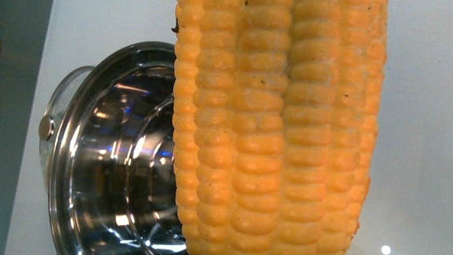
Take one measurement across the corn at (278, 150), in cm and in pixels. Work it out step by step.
Physical size ≈ 4.3 cm
Edge pixels: (175, 148), (371, 152)
Size in the image = √((371 − 175)² + (152 − 148)²) = 196 px
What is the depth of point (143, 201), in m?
0.370
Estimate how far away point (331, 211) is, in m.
0.065
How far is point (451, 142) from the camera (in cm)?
26.1
